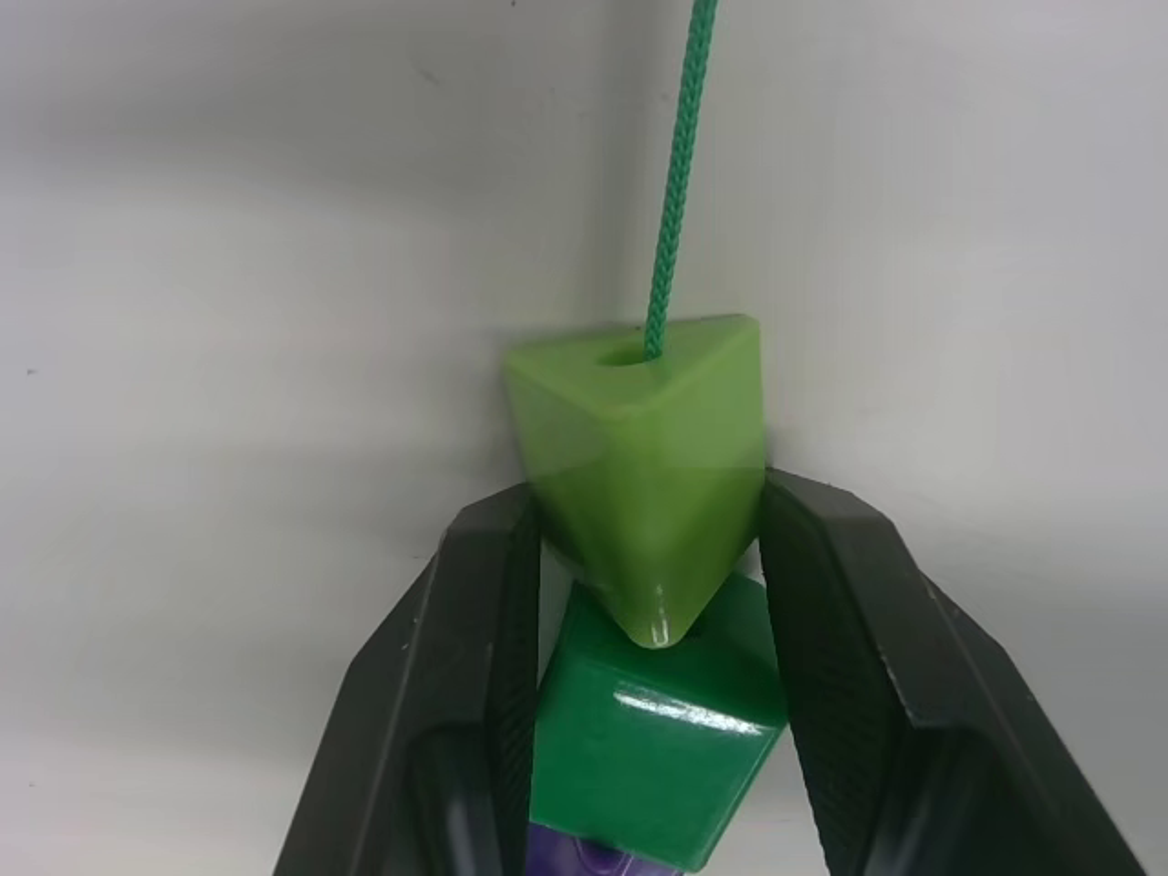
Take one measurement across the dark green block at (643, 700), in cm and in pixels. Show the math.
Actual size ≈ 2.9 cm
Edges: (548, 670), (775, 744)
Size in the image = √((775 - 548)² + (744 - 670)²) = 239 px
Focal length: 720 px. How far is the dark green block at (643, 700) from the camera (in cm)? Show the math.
Distance from the camera = focal length × actual size / size in the image = 720 × 2.9 / 239 = 8.7 cm
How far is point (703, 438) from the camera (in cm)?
8.0
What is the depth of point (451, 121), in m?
0.08
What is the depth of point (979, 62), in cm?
7.9
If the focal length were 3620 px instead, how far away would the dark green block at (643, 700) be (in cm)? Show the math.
Distance from the camera = focal length × actual size / size in the image = 3620 × 2.9 / 239 = 43.9 cm
